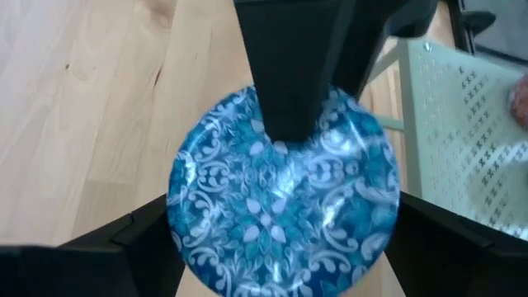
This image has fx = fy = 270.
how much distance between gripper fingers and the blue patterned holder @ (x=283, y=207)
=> 3.8 centimetres.
